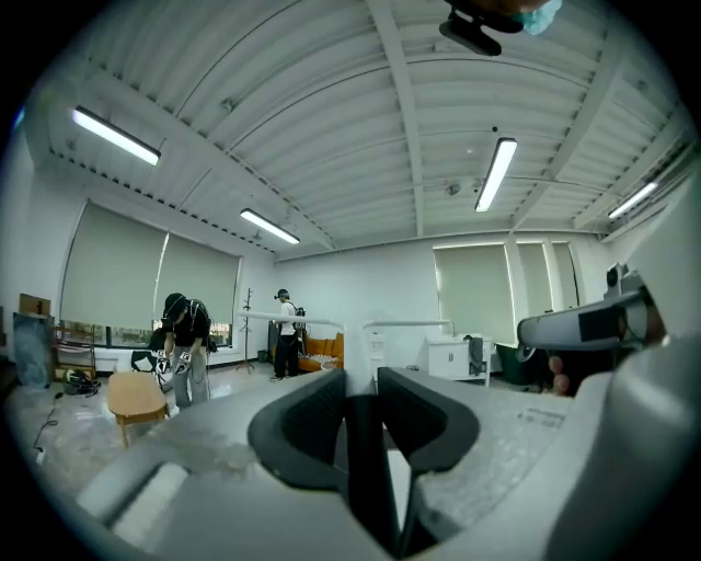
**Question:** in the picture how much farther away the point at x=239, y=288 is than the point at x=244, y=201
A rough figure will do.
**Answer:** By about 1.2 m.

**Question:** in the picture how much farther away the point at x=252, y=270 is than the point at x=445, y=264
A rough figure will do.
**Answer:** By about 0.8 m.

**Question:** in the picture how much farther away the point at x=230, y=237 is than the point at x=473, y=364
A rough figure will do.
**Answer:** By about 1.1 m.

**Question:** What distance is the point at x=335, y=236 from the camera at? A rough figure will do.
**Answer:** It's roughly 3.3 m from the lens.

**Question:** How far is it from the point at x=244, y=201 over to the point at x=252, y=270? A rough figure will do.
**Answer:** Best guess: 2.0 m.

